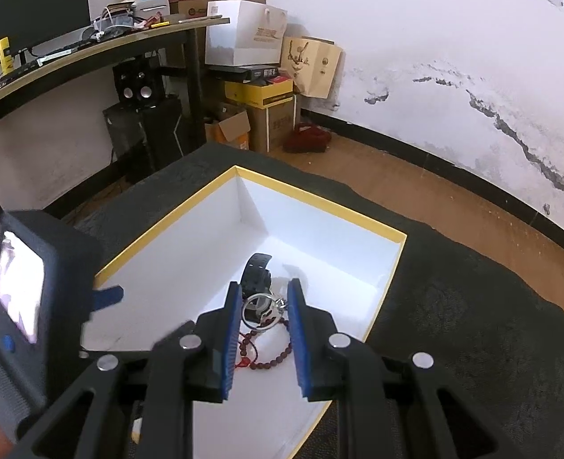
What's the camera's distance to the spot at (67, 185)? Answer in millimetres.
=> It's roughly 1036 millimetres from the lens.
What's the camera's distance to the spot at (263, 257)? Answer in millimetres.
=> It's roughly 321 millimetres from the lens.
What's the camera's distance to the spot at (213, 351)? Answer in millimetres.
=> It's roughly 77 millimetres from the lens.
What's the camera's distance to the spot at (250, 448)? Answer in millimetres.
=> It's roughly 210 millimetres from the lens.
What's the camera's distance to the spot at (334, 257)? Answer in millimetres.
=> It's roughly 362 millimetres from the lens.
